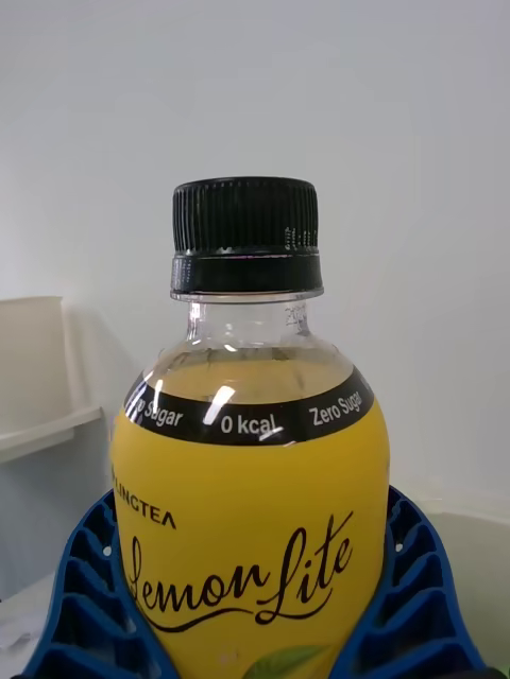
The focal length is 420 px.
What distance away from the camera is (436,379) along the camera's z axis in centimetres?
35.3

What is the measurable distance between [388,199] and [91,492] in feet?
2.77

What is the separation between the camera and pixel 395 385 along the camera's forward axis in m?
0.38

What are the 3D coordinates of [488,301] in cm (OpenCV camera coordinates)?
(18.0, -3.0, 31.7)

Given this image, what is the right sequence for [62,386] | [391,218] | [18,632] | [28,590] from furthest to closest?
[62,386]
[28,590]
[18,632]
[391,218]

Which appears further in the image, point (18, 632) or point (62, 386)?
point (62, 386)

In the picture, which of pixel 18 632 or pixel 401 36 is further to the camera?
pixel 18 632

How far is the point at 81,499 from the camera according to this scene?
928 mm

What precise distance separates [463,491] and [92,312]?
2.114 feet

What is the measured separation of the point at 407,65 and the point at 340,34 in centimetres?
7.3

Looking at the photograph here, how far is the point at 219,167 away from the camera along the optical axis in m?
0.48

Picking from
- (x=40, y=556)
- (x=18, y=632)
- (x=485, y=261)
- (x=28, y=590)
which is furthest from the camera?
(x=40, y=556)

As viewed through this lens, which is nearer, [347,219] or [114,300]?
[347,219]

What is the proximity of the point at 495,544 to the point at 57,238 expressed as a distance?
31.14 inches

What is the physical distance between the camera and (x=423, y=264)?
0.34m

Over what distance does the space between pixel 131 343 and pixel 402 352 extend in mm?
471

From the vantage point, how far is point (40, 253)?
81.4 cm

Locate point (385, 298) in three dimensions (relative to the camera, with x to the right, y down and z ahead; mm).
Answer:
(118, -37, 372)

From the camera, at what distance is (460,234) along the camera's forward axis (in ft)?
1.06

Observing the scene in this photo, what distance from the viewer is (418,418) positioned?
0.37m

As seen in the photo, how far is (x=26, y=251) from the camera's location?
2.779ft

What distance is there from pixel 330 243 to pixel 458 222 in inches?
4.54

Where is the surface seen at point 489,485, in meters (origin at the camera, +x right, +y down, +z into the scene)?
(0.191, 0.118, 0.335)
